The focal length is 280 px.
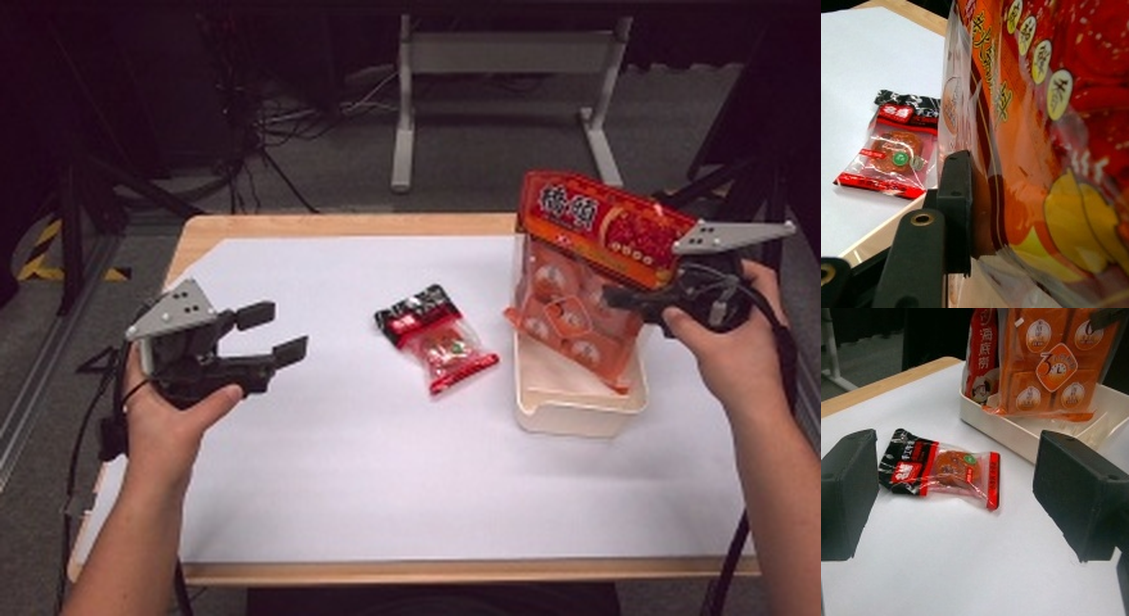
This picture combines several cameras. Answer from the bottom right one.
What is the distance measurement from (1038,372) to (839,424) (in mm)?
305

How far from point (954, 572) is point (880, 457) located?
0.192 m

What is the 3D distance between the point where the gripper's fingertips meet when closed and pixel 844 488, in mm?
46

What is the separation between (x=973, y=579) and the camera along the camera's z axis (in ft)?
0.891

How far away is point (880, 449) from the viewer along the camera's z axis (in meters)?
0.388

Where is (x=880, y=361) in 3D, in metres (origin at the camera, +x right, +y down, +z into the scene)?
(-0.751, -0.803, 2.138)

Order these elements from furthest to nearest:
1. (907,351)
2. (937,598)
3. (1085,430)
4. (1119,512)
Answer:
(907,351) > (1085,430) > (937,598) > (1119,512)

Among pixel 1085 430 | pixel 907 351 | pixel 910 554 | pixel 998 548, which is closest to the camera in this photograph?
pixel 910 554

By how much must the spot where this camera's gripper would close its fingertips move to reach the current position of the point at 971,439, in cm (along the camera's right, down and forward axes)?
(0.3, -3.1, 33.6)

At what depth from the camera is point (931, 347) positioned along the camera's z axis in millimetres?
1545

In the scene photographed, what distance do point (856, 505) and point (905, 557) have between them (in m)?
0.214

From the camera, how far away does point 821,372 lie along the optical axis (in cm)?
181.4

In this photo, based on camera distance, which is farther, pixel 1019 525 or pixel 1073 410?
pixel 1073 410

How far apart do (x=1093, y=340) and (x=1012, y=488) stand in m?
0.212

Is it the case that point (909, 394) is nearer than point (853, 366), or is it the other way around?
point (909, 394)

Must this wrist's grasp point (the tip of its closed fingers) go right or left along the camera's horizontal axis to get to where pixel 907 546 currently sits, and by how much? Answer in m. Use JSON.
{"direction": "left", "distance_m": 0.062}

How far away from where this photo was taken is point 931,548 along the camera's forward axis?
287 mm

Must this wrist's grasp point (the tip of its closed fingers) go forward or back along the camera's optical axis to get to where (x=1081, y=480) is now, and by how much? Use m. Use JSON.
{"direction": "back", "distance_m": 0.022}

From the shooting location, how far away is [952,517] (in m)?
0.323

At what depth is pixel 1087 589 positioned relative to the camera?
0.288 metres

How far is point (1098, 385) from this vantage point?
43.8cm

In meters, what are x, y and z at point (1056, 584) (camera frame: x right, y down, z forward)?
(0.079, 0.121, 0.286)

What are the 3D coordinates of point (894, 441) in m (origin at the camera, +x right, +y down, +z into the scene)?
(-0.114, -0.028, 0.384)

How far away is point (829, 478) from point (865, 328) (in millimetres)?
2698

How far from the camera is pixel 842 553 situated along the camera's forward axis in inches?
2.95

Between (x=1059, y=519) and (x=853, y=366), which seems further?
(x=853, y=366)

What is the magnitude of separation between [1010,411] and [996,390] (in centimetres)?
5.8
